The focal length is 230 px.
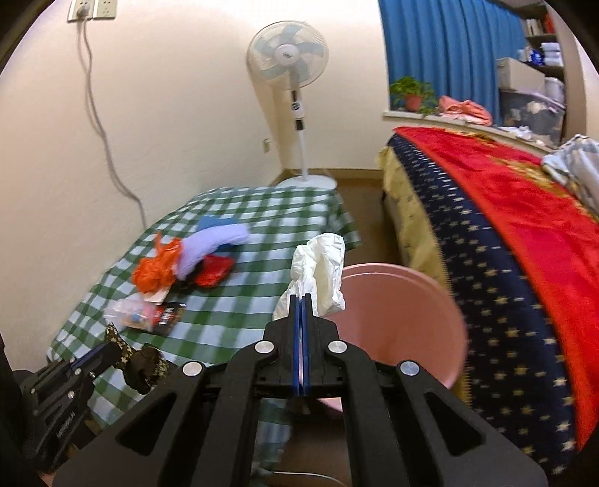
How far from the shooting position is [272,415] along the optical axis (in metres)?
0.220

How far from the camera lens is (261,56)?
93.9 cm

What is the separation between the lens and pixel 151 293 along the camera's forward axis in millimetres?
326

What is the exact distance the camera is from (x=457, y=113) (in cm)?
117.6

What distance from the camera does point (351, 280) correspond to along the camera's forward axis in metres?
0.378

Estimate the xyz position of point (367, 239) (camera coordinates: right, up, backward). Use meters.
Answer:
(0.312, 0.018, -1.030)

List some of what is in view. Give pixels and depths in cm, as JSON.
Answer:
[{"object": "white tissue", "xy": [319, 270], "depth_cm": 13.8}, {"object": "checked bench", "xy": [261, 209], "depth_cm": 58.1}, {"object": "pink bin", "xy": [397, 319], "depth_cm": 38.3}]

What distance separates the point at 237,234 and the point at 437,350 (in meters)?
0.347

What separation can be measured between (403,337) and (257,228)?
37.3cm

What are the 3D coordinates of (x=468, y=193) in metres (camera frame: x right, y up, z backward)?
(0.275, 0.083, -0.297)

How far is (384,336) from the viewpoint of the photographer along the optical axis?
419 millimetres

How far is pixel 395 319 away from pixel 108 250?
0.660 meters

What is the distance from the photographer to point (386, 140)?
55.35 inches

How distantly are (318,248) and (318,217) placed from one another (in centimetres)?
35.8

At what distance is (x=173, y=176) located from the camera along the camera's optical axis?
2.109ft

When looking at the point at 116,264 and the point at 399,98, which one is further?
the point at 399,98

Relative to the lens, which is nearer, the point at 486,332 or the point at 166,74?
the point at 486,332

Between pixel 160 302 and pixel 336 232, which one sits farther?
pixel 336 232
